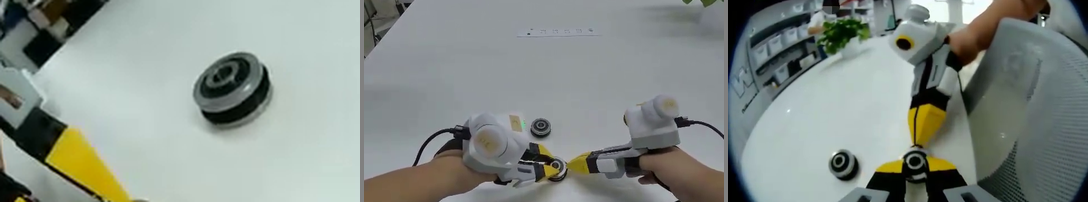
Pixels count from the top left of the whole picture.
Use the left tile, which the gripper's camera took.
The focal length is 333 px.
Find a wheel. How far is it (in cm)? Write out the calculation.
Position in the image: (234, 90)
Edge pixels: (205, 118), (260, 62)
Size in pixels = sqrt((260 - 205)**2 + (118 - 62)**2) = 78 px
Physical size ~ 4.1 cm
Distance = focal length * physical size / size in pixels = 333 * 4.1 / 78 = 17.5 cm
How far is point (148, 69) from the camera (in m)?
0.291
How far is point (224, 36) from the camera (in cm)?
24.9
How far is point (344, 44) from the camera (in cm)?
15.7
